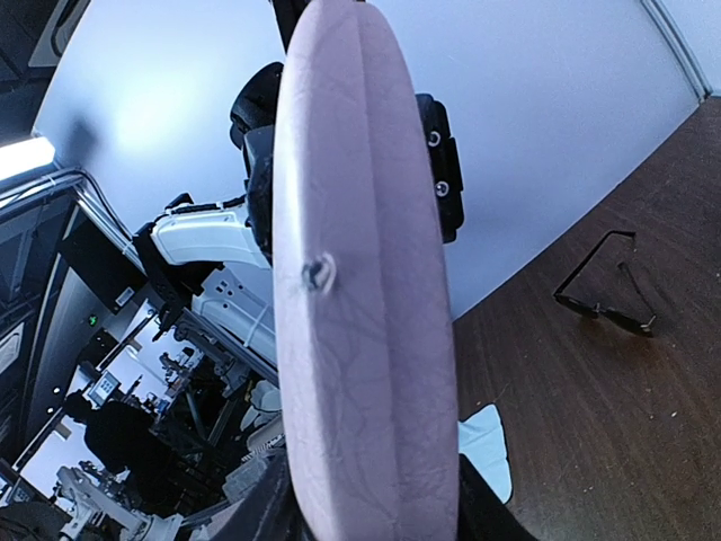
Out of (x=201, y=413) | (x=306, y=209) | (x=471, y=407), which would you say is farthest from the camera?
(x=201, y=413)

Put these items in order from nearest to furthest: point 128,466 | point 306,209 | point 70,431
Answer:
1. point 306,209
2. point 128,466
3. point 70,431

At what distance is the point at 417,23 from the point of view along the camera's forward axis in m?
0.50

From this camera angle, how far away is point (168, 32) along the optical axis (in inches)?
19.61

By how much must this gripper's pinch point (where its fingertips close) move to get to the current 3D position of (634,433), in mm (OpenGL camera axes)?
(230, -88, -159)

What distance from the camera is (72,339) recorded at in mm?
3600

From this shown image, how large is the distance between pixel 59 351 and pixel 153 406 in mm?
1841

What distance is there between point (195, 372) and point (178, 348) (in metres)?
0.30

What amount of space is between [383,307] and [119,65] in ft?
2.45

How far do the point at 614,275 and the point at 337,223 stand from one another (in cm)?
45.9

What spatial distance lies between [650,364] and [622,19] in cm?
55.6

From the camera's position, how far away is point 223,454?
9.718 ft

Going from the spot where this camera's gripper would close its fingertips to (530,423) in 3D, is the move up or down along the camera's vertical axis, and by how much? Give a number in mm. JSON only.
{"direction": "down", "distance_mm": 110}

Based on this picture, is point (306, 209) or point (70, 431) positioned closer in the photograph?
point (306, 209)

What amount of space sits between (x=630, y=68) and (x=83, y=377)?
12.846ft

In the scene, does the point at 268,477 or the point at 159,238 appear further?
the point at 159,238

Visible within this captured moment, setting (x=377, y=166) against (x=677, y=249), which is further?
(x=677, y=249)

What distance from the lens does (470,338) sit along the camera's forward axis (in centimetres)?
56.1

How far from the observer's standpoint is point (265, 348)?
47.5cm

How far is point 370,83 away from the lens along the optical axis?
0.07 metres

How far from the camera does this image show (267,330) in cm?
46.9

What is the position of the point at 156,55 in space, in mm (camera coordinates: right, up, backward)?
(-360, 363, -517)

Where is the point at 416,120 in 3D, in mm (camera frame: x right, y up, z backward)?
(10, 29, -71)

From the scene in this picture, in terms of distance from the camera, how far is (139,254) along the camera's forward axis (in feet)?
1.34

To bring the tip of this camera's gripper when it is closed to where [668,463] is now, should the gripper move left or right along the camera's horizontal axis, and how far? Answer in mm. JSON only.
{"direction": "right", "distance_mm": 235}

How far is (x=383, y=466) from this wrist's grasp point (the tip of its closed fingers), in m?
0.04

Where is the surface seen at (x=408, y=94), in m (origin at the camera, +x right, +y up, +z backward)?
(0.009, 0.035, -0.072)
